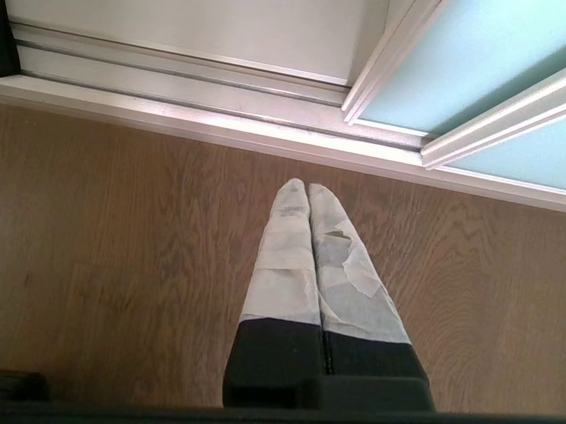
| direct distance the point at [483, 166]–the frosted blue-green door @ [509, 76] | 192 mm |
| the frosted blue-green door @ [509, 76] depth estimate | 341 mm |
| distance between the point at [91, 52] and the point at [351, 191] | 445 mm |
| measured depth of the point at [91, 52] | 535 mm |
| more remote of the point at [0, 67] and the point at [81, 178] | The point at [81, 178] |
